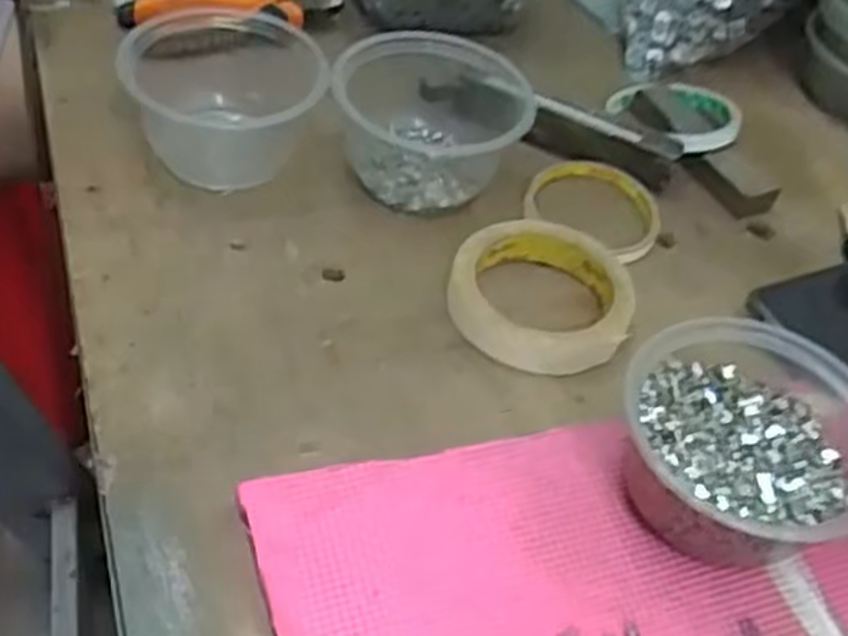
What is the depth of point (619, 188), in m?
0.585
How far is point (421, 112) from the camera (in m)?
0.559
